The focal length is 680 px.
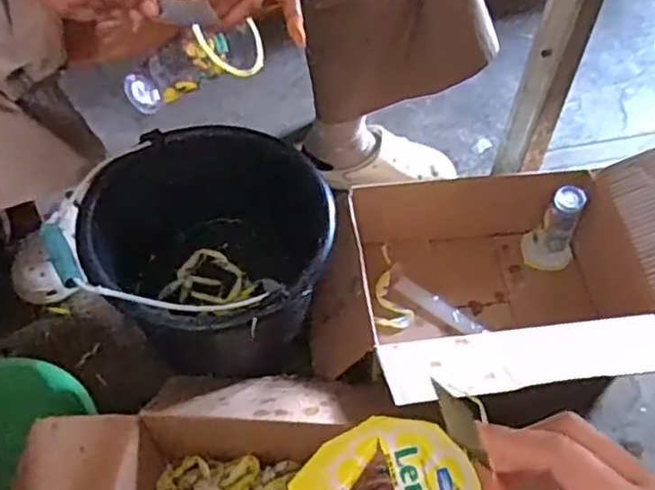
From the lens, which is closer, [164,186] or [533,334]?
[533,334]

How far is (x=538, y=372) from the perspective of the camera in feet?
2.159

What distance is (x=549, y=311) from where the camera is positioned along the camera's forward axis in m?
0.890

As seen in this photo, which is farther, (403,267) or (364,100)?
(403,267)

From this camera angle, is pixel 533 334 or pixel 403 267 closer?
pixel 533 334

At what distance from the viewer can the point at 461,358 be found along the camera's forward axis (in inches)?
27.45

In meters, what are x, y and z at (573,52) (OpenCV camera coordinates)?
(0.293, -0.229, 0.803)

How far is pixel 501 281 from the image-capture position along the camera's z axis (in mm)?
922

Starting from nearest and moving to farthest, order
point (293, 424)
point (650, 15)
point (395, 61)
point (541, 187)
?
point (293, 424) → point (395, 61) → point (541, 187) → point (650, 15)

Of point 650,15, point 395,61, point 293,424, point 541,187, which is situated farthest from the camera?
point 650,15

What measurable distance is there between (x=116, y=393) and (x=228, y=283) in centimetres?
21.0

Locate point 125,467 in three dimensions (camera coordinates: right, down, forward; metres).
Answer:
(-0.193, 0.214, 0.663)

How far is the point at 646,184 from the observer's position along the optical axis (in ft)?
2.774

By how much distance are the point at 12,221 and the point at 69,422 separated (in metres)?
0.378

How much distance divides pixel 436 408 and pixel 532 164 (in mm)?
438

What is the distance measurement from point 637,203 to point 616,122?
351 mm

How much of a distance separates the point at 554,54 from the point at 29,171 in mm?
607

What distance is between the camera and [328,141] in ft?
3.196

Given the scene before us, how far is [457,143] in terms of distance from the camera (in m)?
1.115

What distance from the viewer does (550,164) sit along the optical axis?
1005 mm

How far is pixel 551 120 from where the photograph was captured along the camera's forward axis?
877mm

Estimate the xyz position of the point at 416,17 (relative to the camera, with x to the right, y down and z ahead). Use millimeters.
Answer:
(102, -261, 789)

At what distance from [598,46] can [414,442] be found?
1.149m
